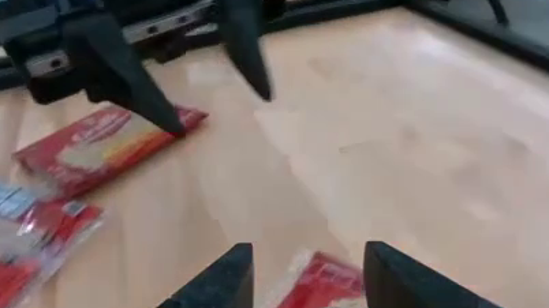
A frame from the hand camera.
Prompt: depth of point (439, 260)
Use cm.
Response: approx. 27.0 cm

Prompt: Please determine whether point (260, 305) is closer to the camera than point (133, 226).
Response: yes

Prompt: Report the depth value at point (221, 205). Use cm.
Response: approx. 32.8 cm

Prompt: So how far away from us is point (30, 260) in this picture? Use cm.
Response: approx. 28.1 cm

